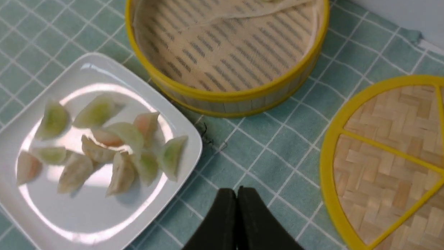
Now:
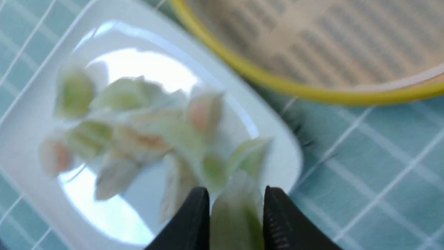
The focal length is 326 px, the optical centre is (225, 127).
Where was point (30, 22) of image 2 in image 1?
[28, 75]
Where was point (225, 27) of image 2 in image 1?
[162, 68]
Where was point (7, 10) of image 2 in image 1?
[11, 67]
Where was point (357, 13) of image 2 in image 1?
[234, 61]
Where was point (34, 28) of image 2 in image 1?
[30, 78]
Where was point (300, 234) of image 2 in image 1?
on the gripper
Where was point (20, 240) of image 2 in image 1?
out of view
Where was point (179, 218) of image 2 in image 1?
on the gripper
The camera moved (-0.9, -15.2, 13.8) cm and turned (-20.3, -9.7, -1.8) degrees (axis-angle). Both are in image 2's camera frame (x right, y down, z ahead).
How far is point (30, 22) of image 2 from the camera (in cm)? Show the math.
In image 1: (28, 75)
Lens distortion: small
With the camera's turn undone = (28, 75) rotated by (20.3, 9.7, 1.8) degrees = (81, -52)
Disparity in y = -52 − 22 = -74 px
Pixels from centre = -52 − 127 = -179 px
Depth = (focal length × move down − pixels from centre × move ahead) / disparity = (326 × (-15.2) − (-179) × 13.8) / (-74) = (-4955.2 − (-2470.2)) / (-74) = -2485 / (-74) = 33.6 cm
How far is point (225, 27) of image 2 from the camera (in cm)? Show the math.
In image 1: (162, 68)
Lens distortion: small
With the camera's turn undone = (162, 68) rotated by (20.3, 9.7, 1.8) degrees = (218, -65)
Disparity in y = -65 − 27 = -92 px
Pixels from centre = -65 − 127 = -192 px
Depth = (focal length × move down − pixels from centre × move ahead) / disparity = (326 × (-15.2) − (-192) × 13.8) / (-92) = (-4955.2 − (-2649.6)) / (-92) = -2305.6 / (-92) = 25.1 cm
